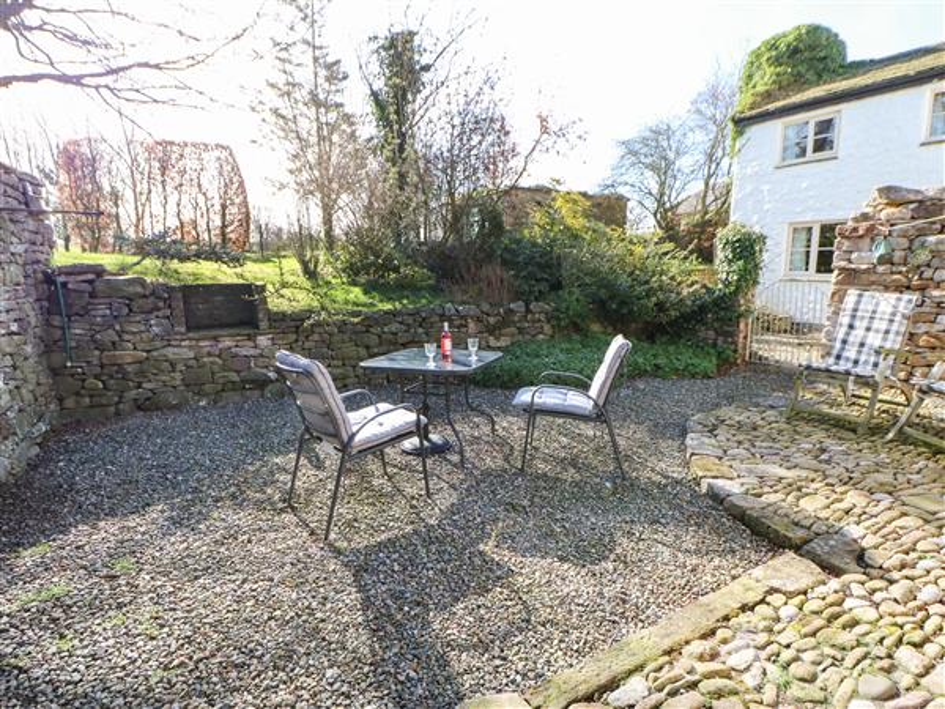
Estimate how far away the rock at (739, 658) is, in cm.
177.4
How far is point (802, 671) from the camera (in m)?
1.705
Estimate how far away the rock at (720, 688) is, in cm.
164.3
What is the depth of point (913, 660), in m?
1.733
